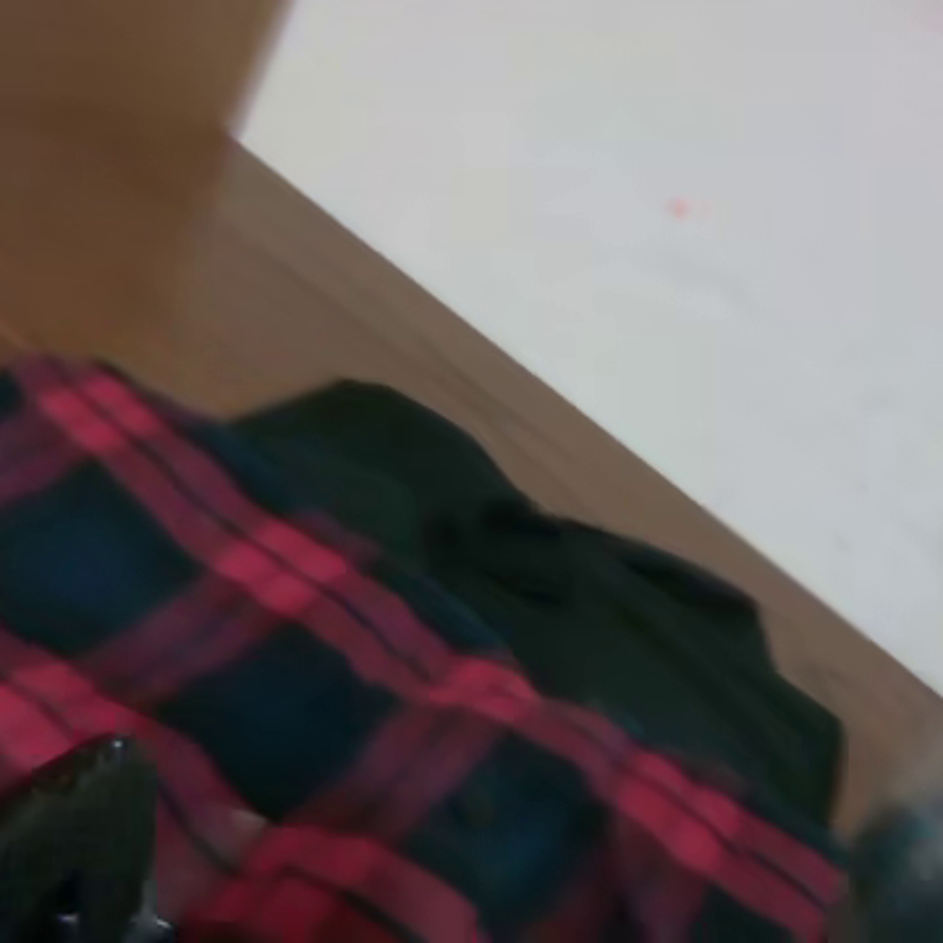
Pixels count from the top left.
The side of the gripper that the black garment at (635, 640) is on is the right.
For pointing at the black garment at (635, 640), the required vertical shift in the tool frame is down.
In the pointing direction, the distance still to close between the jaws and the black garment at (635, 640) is 24.1cm.
